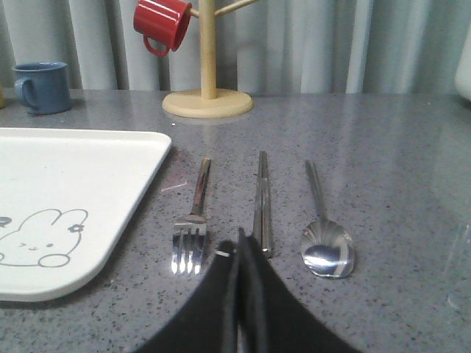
* **the tray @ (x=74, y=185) forward separation from the gripper tips along the approach axis:** 21.7cm
* **lateral correction for the tray:** Left: 15.4cm
* **jaw tips to the spoon handle forward along the gripper's axis:** 25.5cm
* **hand lateral shift for the spoon handle:** Right: 7.7cm
